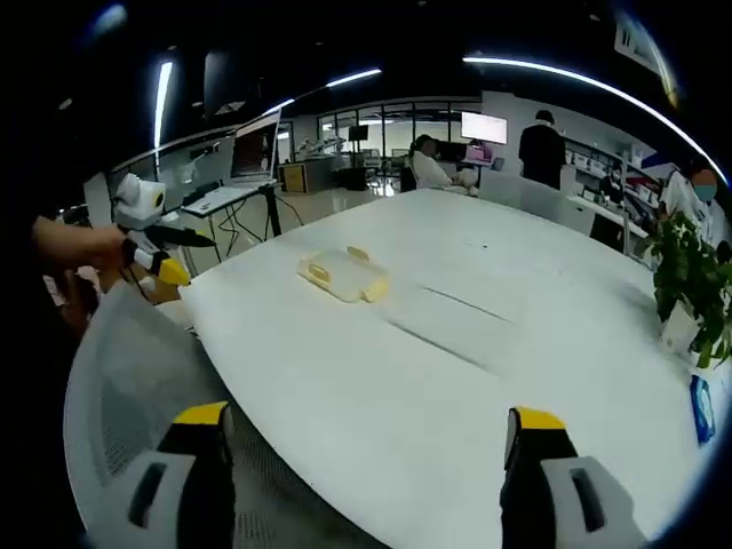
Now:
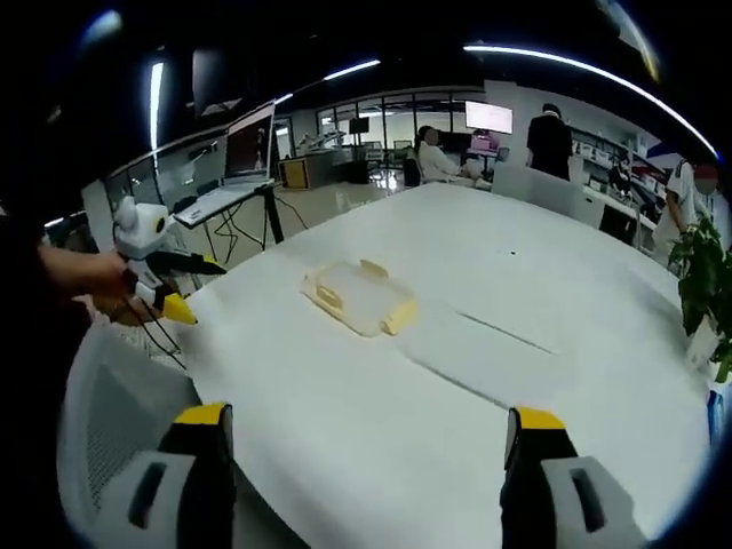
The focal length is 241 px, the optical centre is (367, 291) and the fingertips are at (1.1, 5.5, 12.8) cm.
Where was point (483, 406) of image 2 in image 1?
[447, 358]
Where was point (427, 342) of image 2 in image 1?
[398, 308]
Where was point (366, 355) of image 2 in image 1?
[346, 315]
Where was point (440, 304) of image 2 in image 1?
[413, 282]
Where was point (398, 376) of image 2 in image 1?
[372, 331]
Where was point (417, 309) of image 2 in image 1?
[391, 284]
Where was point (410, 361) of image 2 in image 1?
[384, 322]
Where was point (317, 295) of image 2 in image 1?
[309, 272]
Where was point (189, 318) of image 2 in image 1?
[184, 280]
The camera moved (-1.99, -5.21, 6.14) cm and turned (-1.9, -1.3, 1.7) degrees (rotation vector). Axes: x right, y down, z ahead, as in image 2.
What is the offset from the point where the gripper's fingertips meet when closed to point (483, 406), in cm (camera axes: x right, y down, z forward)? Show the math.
Same point in image 1: (447, 358)
Lens distortion: too large to triangulate
Depth by eye ≈ 21.1 cm
Right of the camera ≈ 12.1 cm
Down from the camera ≈ 12.1 cm
Offset = (right, down, depth) − fingertips = (12.1, 12.1, 21.1) − (1.1, 5.5, 12.8) = (11.0, 6.6, 8.3) cm
Between the fingers? no
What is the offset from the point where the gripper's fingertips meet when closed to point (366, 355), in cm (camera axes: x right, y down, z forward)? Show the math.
Same point in image 1: (346, 315)
Lens distortion: small
Corrected for the turn = (346, 315) rotated by (1.9, 1.3, -1.7) degrees = (352, 307)
Shift in y = 307 − 355 = -48 px
Pixels from centre = 307 − 291 = 16 px
Depth = (focal length × move down − pixels from centre × move ahead) ÷ shift = (241 × (-5.21) − 16 × 6.14) ÷ (-48) = (-1255.61 − 98.24) ÷ (-48) = -1353.85 ÷ (-48) = 28.2 cm
Right of the camera = (x − centre x) × depth ÷ focal length = (366 − 367) × 28.2 ÷ 241 = -0.1 cm
Down from the camera = (y − centre y) × depth ÷ focal length = (355 − 291) × 28.2 ÷ 241 = 7.5 cm
Offset = (right, down, depth) − fingertips = (-0.1, 7.5, 28.2) − (1.1, 5.5, 12.8) = (-1.2, 2.0, 15.4) cm
Between the fingers? no
